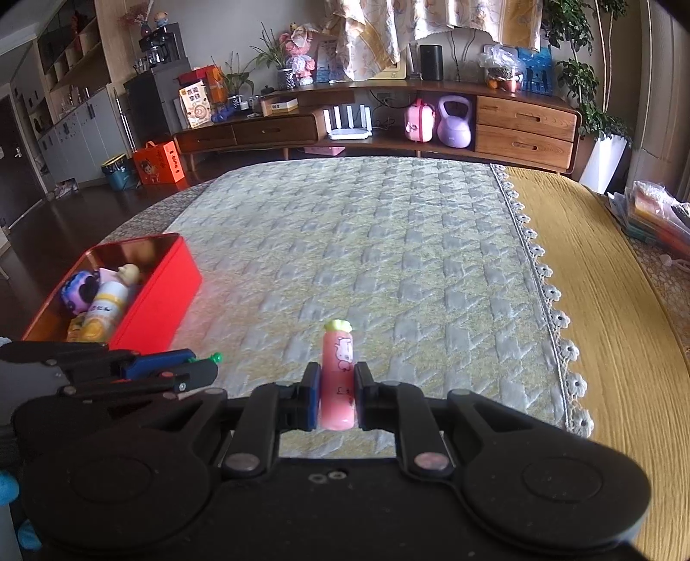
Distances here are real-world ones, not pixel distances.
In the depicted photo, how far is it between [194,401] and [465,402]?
7.6 centimetres

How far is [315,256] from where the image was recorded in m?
0.35

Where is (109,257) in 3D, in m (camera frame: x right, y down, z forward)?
(-0.307, -0.050, 0.350)

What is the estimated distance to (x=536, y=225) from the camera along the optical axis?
1.163ft

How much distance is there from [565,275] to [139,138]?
113.89 inches

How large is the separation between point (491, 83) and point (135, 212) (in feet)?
7.48

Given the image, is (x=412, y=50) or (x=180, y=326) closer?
(x=180, y=326)

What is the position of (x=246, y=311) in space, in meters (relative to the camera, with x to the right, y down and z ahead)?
(-0.091, 0.017, 0.307)

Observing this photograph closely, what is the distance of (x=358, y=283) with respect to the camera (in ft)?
1.03

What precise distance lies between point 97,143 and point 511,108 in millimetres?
3432

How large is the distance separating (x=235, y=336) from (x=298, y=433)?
115 mm

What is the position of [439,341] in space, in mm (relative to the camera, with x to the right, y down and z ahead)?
(82, 39, 253)

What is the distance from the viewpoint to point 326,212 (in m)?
0.42

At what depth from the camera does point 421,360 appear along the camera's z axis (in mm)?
242

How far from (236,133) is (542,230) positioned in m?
1.93

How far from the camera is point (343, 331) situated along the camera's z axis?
152 millimetres

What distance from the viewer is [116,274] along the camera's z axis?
0.35 meters

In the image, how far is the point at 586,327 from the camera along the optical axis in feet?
0.77

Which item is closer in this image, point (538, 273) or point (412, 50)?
point (538, 273)

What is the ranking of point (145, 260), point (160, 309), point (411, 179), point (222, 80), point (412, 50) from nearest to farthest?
point (160, 309) < point (145, 260) < point (411, 179) < point (412, 50) < point (222, 80)

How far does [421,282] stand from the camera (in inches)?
11.99

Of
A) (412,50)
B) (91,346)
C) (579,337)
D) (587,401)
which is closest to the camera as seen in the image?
(91,346)

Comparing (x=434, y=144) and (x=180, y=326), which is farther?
(x=434, y=144)
